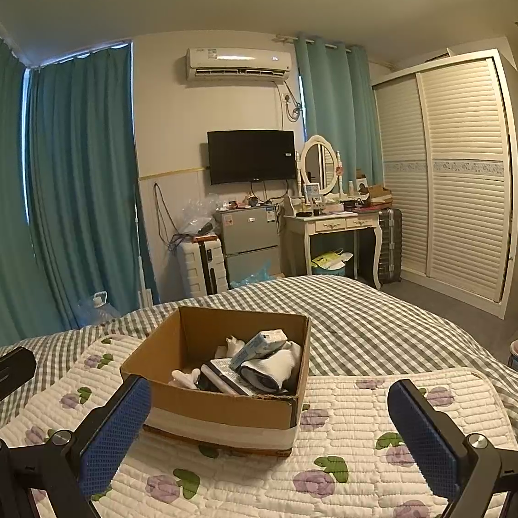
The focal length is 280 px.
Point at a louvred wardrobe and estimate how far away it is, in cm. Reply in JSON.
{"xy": [450, 181], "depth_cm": 183.7}
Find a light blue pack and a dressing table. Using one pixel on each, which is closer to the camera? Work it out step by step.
Light blue pack: at (257, 346), depth ≈ 36.2 cm
Dressing table: at (336, 227), depth ≈ 212.5 cm
Comparison: 36.2 < 212.5
Closer: light blue pack
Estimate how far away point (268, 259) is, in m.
2.086
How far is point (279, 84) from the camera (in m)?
2.015
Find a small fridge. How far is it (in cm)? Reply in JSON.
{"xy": [252, 240], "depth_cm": 198.5}
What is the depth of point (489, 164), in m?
1.440
